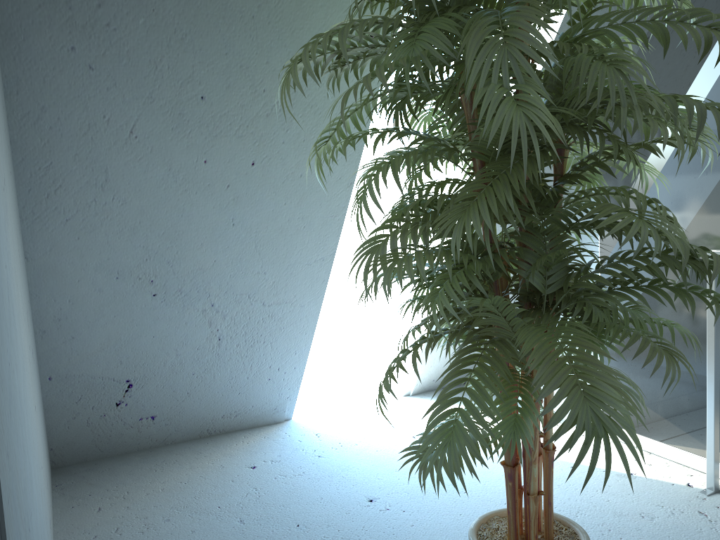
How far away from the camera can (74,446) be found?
8.82ft

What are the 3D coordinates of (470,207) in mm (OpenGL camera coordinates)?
(213, 121, -1199)

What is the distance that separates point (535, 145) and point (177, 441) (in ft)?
8.15

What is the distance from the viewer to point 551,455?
1466mm

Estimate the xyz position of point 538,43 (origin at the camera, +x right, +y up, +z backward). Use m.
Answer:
(0.30, 0.38, -1.04)

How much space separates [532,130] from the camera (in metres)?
1.00

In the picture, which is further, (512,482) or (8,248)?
(512,482)

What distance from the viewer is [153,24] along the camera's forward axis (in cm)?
169

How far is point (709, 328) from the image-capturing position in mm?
2167

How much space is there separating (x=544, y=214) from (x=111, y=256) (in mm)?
1499

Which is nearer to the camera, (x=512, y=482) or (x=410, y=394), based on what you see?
(x=512, y=482)

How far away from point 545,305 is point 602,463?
148 cm

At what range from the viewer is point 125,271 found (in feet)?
7.19

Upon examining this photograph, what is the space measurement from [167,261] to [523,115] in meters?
1.57

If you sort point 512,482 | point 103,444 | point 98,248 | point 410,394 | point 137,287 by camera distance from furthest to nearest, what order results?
point 410,394 → point 103,444 → point 137,287 → point 98,248 → point 512,482

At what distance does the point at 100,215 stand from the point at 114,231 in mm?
82

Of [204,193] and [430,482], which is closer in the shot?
[204,193]

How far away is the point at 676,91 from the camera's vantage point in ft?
7.67

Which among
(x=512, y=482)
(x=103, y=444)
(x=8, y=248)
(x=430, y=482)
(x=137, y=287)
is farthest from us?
(x=103, y=444)

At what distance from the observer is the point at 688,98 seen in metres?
1.13

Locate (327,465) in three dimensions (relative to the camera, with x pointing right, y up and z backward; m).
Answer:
(-0.14, -0.82, -2.61)

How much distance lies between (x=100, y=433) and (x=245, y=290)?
94 cm

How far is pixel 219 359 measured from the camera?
8.84 ft
